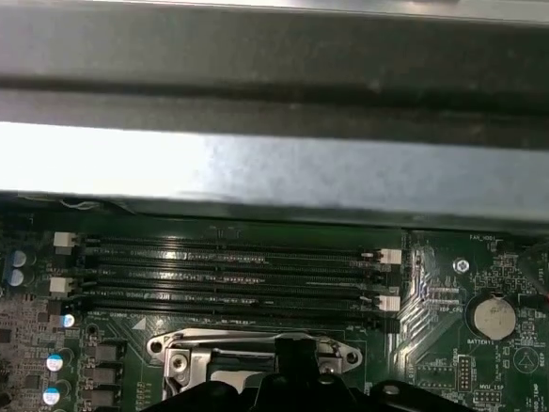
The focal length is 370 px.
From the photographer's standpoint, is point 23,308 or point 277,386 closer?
point 277,386

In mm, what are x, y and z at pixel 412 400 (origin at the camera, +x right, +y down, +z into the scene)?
(38, 54, 102)

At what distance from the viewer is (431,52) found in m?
0.035

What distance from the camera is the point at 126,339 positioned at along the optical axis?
177 millimetres

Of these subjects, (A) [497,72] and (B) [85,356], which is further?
(B) [85,356]

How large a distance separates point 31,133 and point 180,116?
0.014 m

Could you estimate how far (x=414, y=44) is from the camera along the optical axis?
0.116ft

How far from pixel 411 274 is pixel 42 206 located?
0.183 metres

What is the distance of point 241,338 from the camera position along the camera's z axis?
0.176m

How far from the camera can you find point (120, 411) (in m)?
0.174

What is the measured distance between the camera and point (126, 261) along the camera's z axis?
0.180 meters

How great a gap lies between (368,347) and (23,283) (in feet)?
0.554

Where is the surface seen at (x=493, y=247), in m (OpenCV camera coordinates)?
(0.108, 0.021, 0.183)

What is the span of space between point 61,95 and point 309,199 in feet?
0.085

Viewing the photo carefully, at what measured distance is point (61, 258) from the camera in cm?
16.4

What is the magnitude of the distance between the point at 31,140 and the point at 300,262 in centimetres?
15.3

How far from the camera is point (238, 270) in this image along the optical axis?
0.589ft

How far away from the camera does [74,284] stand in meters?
0.167

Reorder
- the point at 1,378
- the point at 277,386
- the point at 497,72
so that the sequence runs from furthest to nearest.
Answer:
the point at 1,378
the point at 277,386
the point at 497,72

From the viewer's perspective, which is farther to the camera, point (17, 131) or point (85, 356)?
point (85, 356)

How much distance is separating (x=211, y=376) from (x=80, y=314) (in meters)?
0.070

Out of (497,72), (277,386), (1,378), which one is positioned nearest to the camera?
(497,72)

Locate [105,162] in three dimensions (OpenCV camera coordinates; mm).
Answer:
(-16, -4, 35)
